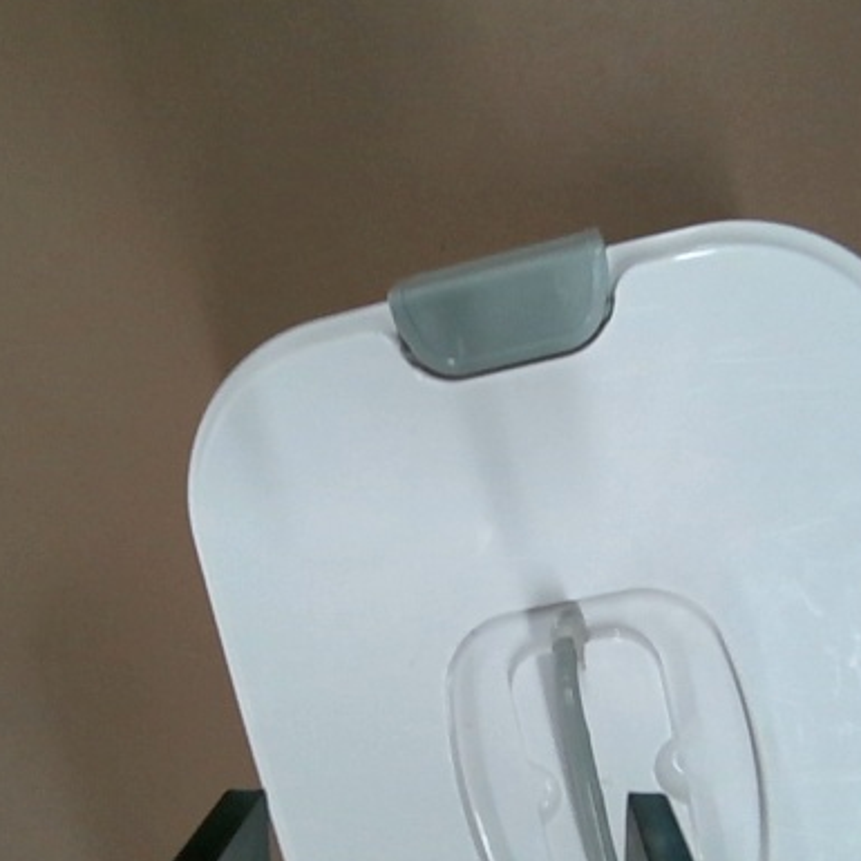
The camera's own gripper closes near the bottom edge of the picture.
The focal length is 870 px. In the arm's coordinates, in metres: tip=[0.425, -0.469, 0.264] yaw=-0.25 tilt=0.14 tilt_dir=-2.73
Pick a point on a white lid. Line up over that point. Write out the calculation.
White lid: pixel (718, 477)
Going straight down, the gripper lands at: (507, 662)
Gap right in the image ≈ 0.064 m
Gap up in the image ≈ 0.059 m
Image right, in the arm's axes = (cos(yaw), sin(yaw)) = (cos(-0.25), sin(-0.25)) = (0.969, -0.247)
Image up, in the arm's axes = (-sin(yaw), cos(yaw)) = (0.247, 0.969)
Move = gap right * image right + gap up * image up = 0.064 * (0.969, -0.247) + 0.059 * (0.247, 0.969) = (0.077, 0.041) m
Goal = tip + move = (0.425, -0.469) + (0.077, 0.041) = (0.502, -0.428) m
Length of the move = sqrt(0.077^2 + 0.041^2) = 0.087 m
Lined up before the move (within 0.02 m)? 0.087 >= 0.02, so no
